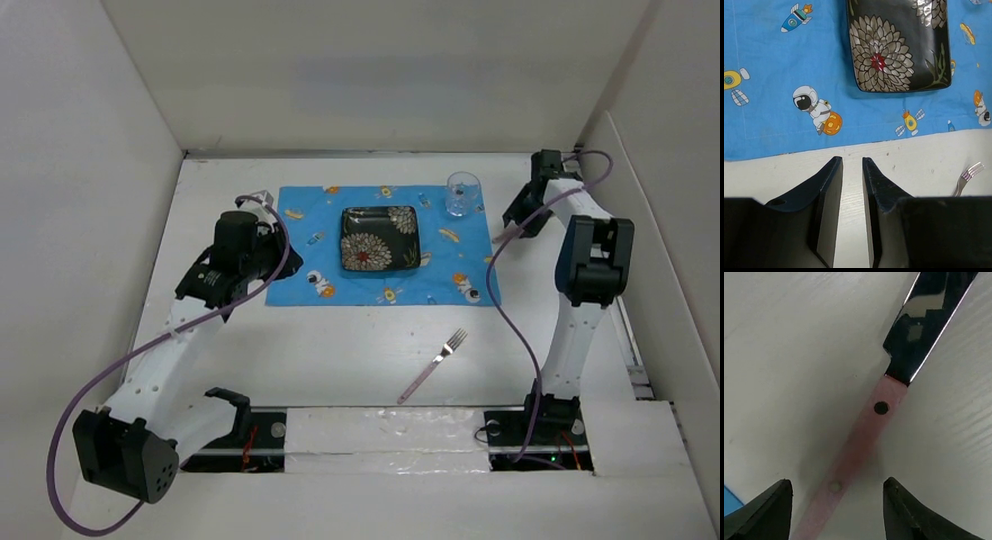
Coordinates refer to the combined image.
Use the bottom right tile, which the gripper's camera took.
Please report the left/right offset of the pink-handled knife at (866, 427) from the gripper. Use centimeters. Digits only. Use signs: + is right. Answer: 1.4
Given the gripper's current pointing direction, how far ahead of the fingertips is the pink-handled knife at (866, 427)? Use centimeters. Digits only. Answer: 1.9
